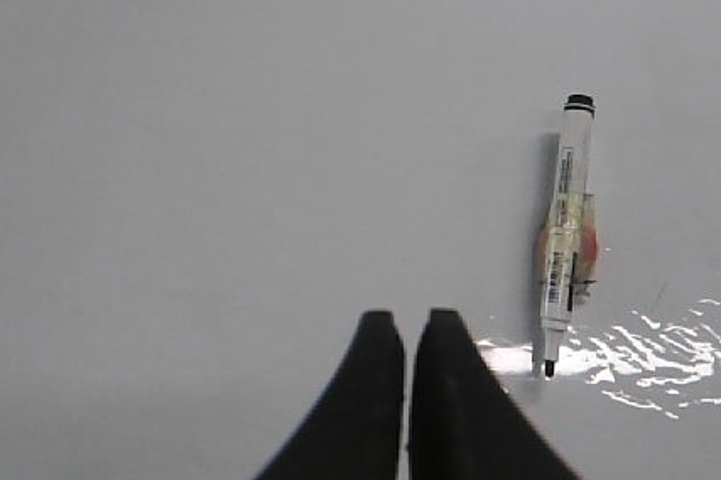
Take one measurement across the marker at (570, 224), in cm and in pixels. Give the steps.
Physical size ≈ 12.0 cm
Edges: (562, 339), (580, 95)
Size in pixels = √((580 - 562)² + (339 - 95)²) = 245 px
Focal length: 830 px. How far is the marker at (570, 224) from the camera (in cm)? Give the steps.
Depth = focal length · physical size / size in pixels = 830 · 12.0 / 245 = 40.7 cm
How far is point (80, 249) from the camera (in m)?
0.42
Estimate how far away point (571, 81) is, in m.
0.45
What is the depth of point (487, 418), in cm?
8.5
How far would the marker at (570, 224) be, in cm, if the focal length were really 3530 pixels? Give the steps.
Depth = focal length · physical size / size in pixels = 3530 · 12.0 / 245 = 172.9 cm
